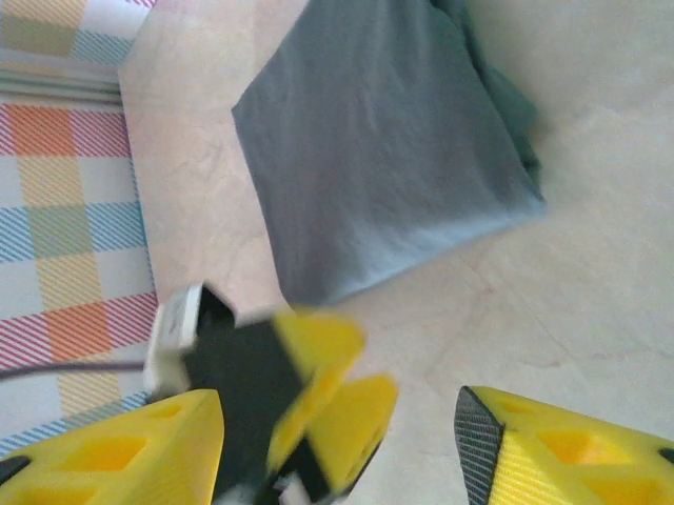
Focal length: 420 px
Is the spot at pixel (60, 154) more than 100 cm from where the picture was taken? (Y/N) N.
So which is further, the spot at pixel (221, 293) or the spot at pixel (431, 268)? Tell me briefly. Probably the spot at pixel (221, 293).
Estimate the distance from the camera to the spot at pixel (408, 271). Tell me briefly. 30.0 cm, roughly.
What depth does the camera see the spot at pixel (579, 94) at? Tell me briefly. Its depth is about 20.3 cm.
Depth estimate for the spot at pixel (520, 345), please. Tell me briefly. Looks like 24.4 cm.
